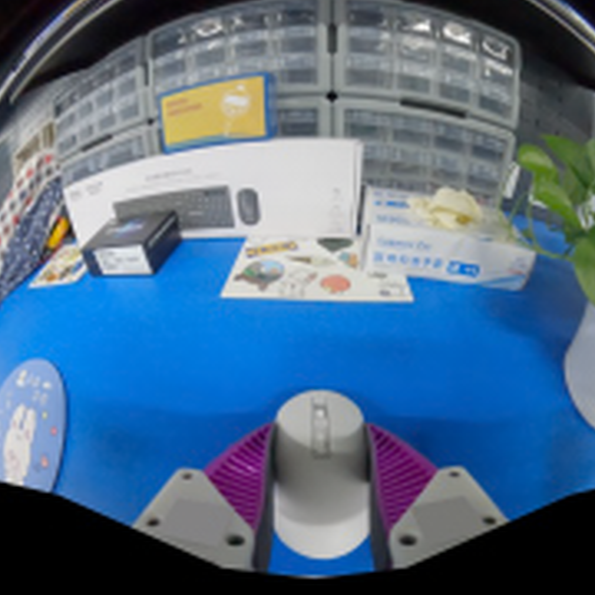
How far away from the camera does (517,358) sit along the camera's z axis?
0.731 feet

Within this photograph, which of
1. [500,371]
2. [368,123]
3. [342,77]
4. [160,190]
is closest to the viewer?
[500,371]

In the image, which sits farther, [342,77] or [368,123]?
[368,123]

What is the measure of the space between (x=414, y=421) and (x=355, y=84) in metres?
0.395

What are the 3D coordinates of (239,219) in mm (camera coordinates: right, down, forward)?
(-81, -109, 390)

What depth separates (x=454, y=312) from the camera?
27.7cm

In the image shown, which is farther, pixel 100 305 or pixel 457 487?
pixel 100 305

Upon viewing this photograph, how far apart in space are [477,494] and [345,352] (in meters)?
0.183

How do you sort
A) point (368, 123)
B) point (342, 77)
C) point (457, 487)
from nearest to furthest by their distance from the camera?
point (457, 487) < point (342, 77) < point (368, 123)

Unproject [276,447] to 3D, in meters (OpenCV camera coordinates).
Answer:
(-0.012, 0.074, 0.130)

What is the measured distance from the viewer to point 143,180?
1.187 feet

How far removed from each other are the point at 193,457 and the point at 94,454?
0.101 metres

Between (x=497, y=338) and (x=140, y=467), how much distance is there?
0.349 metres

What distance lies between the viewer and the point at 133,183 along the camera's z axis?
366 mm

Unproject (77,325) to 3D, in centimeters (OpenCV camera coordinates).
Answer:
(-28.7, 3.0, 29.1)

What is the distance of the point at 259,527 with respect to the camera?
6.8cm

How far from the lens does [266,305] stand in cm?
29.8

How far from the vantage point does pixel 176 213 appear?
39.2 centimetres

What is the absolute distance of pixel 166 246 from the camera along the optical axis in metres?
0.378

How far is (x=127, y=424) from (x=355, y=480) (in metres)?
0.191

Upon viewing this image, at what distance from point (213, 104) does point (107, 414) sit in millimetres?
357

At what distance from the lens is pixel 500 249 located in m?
0.270

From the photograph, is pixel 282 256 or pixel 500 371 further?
pixel 282 256
